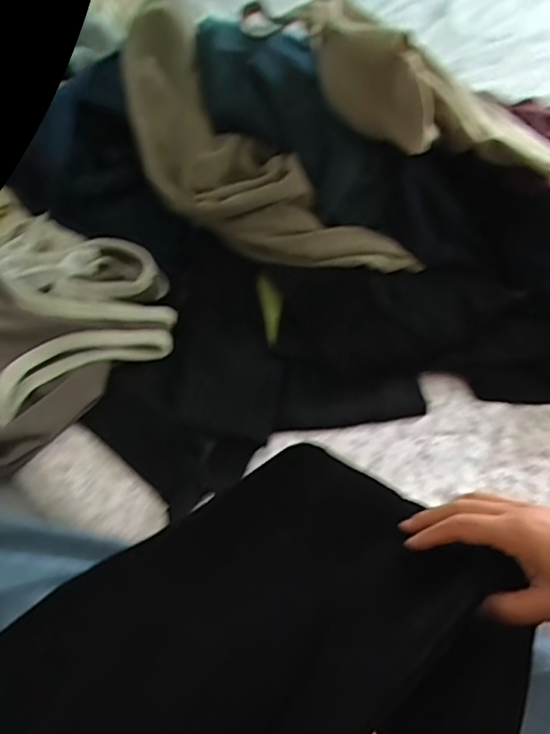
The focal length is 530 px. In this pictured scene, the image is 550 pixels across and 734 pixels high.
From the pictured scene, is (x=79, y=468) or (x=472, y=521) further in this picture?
(x=79, y=468)

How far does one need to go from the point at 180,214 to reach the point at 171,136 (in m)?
0.102

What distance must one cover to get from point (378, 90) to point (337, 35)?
0.074 m

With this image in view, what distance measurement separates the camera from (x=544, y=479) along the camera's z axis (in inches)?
20.92

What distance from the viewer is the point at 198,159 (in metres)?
0.636

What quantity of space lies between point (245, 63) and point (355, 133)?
0.505 ft

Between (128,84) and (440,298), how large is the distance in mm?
478

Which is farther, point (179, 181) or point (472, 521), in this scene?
point (179, 181)

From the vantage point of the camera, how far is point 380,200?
67.3 centimetres

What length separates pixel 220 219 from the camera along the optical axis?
2.072 ft

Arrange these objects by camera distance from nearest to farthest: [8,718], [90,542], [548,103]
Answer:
1. [8,718]
2. [90,542]
3. [548,103]

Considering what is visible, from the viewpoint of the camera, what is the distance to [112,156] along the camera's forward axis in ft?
2.111

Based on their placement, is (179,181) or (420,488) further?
(179,181)

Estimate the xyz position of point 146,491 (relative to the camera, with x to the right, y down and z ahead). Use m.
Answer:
(-0.127, 0.123, 0.525)

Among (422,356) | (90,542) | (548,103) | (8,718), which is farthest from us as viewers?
(548,103)

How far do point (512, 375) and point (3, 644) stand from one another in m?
0.539

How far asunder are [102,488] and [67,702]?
20.0 cm

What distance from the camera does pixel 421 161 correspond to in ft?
2.179

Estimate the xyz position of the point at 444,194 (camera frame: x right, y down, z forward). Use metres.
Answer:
(0.214, -0.218, 0.674)

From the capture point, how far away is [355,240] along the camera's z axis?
0.647 m

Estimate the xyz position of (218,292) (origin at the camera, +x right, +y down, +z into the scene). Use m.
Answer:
(-0.068, -0.089, 0.639)

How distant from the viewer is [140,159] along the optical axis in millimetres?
652

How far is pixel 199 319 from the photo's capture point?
24.64 inches
